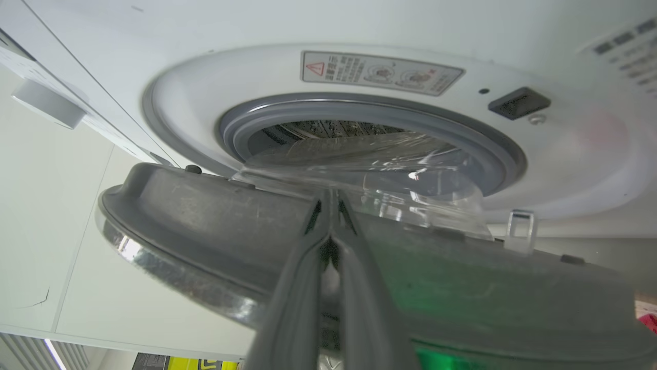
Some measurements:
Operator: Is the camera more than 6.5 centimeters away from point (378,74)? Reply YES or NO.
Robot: YES.
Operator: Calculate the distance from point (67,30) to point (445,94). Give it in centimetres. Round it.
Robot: 20 centimeters.
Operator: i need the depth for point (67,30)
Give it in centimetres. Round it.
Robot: 12 centimeters.
